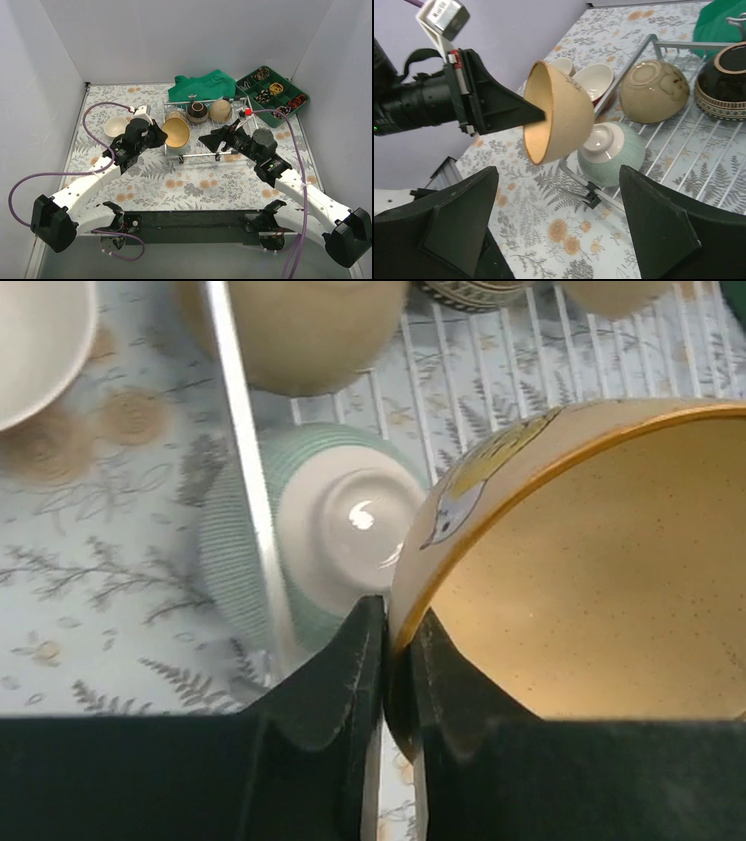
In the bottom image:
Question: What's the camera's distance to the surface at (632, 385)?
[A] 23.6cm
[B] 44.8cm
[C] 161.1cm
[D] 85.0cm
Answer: [B]

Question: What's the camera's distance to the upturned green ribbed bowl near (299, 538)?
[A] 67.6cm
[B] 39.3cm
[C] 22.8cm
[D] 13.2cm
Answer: [C]

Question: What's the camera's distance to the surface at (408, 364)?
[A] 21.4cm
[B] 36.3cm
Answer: [B]

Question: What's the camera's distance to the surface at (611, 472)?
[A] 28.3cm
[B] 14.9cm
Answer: [B]

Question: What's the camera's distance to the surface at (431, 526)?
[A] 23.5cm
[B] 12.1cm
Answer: [B]

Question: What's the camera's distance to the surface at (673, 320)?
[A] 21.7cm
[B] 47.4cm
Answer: [B]

